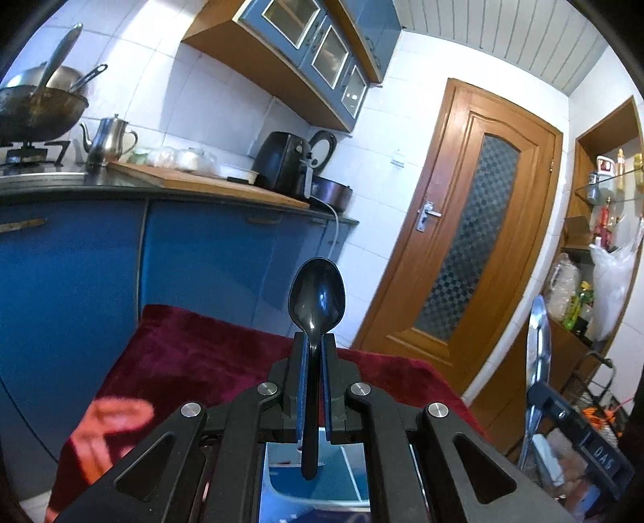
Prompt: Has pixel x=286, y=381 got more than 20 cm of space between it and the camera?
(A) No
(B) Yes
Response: (A)

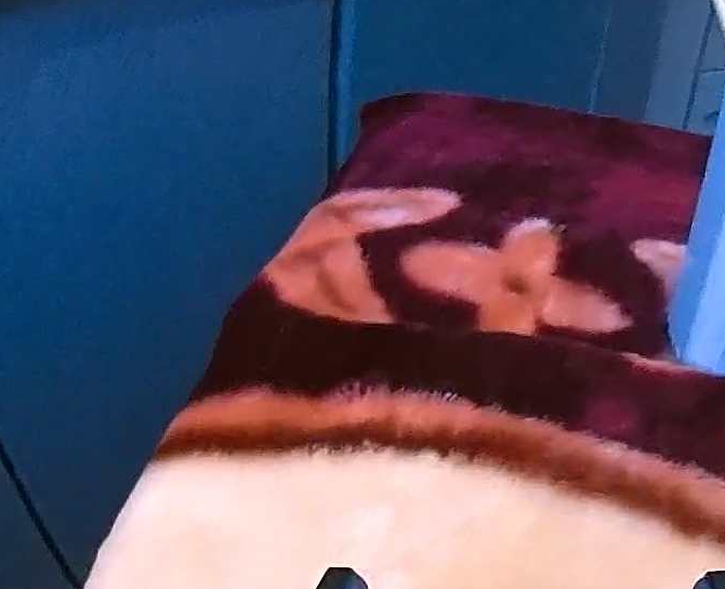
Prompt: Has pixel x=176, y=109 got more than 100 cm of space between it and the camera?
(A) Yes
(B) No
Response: (B)

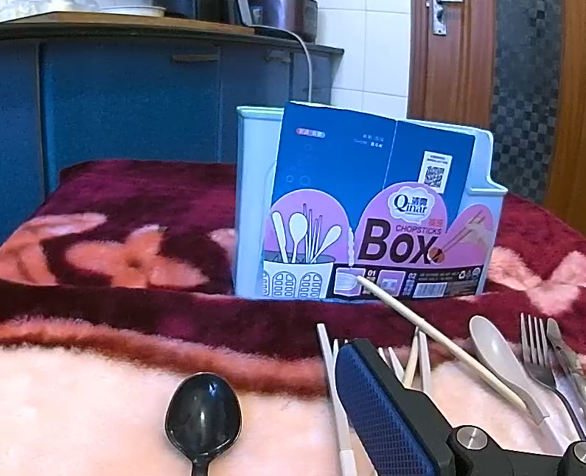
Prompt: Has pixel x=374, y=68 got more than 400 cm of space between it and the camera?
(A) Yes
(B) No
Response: (B)

